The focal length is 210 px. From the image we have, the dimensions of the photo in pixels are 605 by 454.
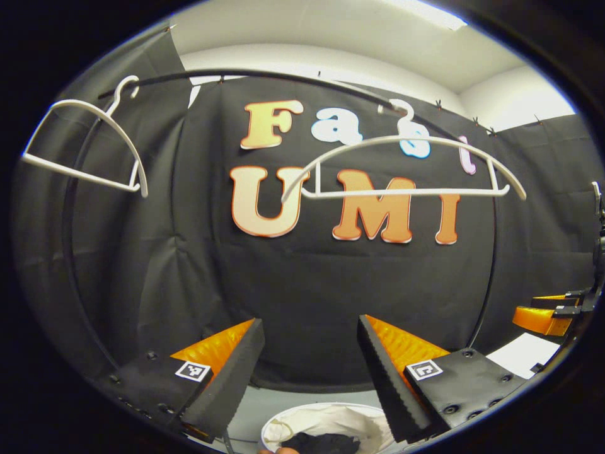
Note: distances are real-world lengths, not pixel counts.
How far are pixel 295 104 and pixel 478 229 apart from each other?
111.5 cm

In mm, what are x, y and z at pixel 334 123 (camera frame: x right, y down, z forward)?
(146, -548, 816)

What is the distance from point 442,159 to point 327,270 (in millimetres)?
811

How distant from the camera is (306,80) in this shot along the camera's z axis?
8.45 inches

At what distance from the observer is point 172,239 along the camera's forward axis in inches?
27.59

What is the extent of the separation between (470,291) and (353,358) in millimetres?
685

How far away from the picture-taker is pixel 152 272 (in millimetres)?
582

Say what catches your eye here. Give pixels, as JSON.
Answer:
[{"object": "hamper", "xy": [343, 419]}, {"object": "rail", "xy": [260, 74]}]

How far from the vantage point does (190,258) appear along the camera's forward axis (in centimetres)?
74.6

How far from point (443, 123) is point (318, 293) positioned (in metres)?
1.224

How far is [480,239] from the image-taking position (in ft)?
2.192

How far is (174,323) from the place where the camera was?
59.2 cm

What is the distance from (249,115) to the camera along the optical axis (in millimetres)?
810

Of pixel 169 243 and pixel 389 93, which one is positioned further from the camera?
pixel 389 93

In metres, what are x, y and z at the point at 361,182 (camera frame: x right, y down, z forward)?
(0.233, -0.201, 0.759)

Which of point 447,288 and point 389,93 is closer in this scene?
point 447,288

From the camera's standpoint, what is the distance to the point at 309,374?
786 mm
